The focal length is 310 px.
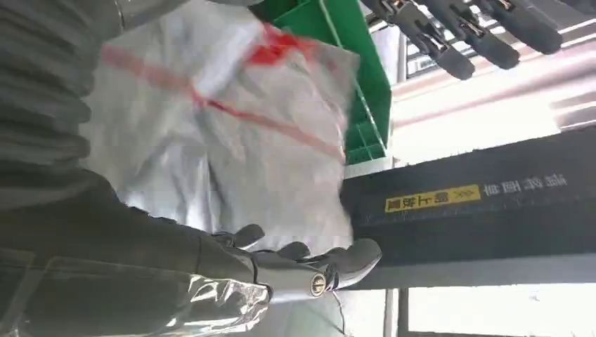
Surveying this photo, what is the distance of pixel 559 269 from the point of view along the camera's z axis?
20.7 cm

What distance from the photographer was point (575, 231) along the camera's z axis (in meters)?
0.20
